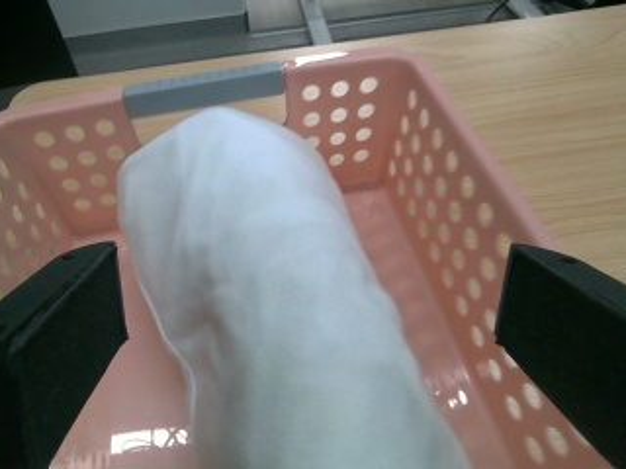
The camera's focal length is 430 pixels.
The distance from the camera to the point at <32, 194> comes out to 20.3 centimeters.
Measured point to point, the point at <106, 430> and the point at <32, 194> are 12.1 centimeters apart.
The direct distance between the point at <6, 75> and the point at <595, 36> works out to 125.7 centimeters.
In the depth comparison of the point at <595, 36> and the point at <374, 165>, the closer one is the point at <374, 165>.
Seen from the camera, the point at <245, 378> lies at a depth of 11.9 centimeters.
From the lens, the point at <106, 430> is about 18.1 centimeters away.
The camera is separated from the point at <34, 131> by 19.2 centimeters.
